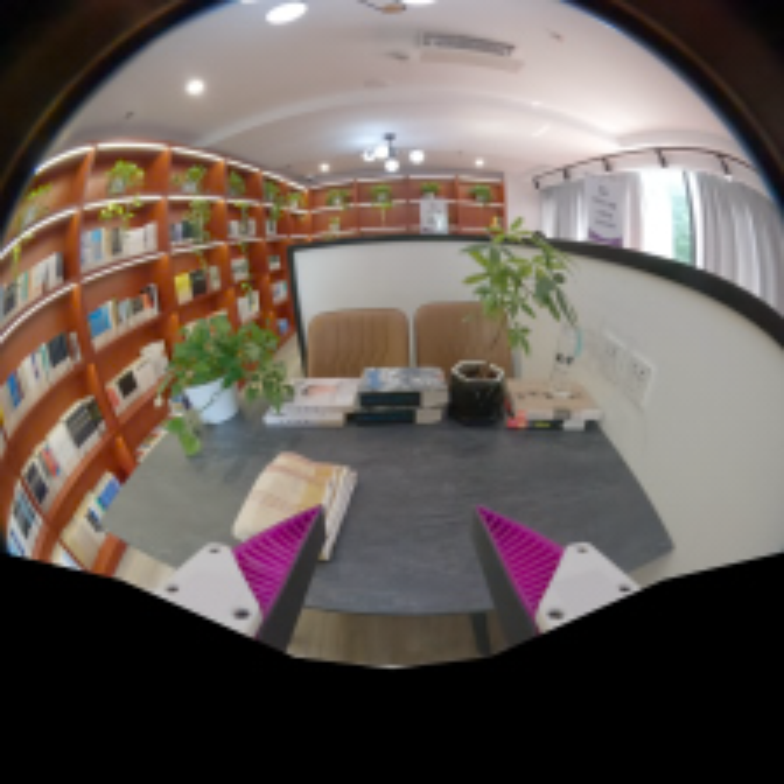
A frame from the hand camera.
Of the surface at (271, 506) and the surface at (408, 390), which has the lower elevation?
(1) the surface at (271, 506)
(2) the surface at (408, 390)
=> 1
